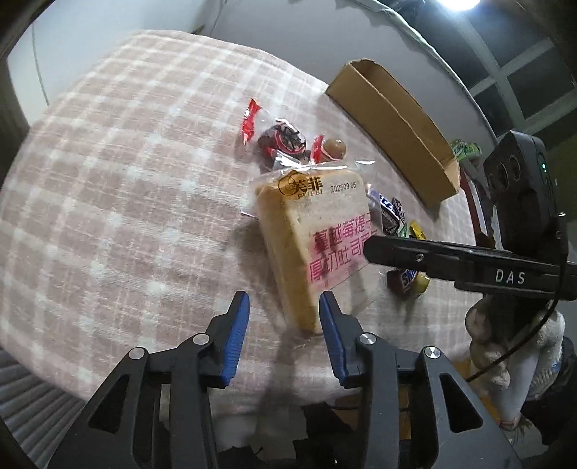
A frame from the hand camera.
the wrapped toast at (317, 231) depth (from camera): 127 mm
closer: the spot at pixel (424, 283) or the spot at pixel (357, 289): The spot at pixel (357, 289)
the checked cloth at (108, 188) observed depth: 127 mm
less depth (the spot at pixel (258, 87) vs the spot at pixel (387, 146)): The spot at pixel (258, 87)
